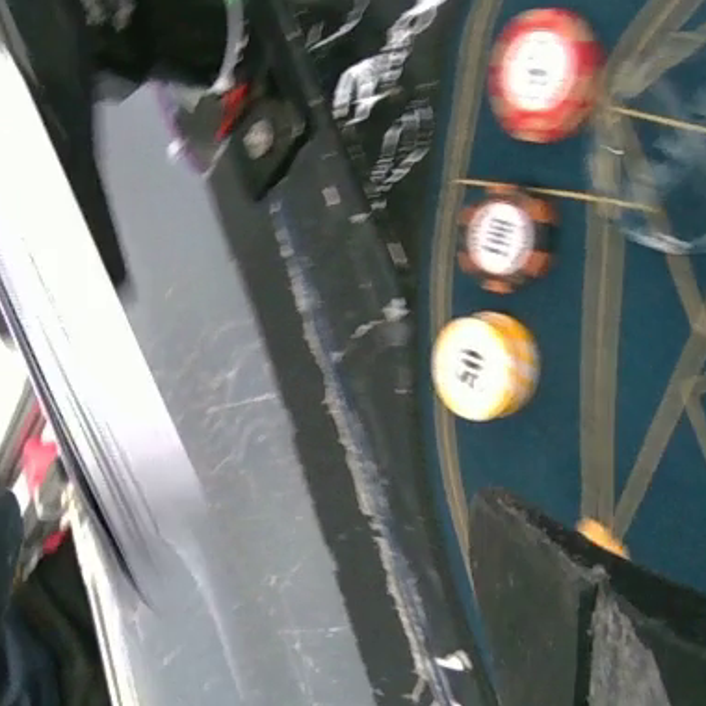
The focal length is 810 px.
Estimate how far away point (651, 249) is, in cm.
26.2
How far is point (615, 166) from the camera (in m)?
0.27
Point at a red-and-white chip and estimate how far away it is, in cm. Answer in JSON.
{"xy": [545, 64], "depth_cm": 27.9}
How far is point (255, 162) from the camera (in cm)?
47.8
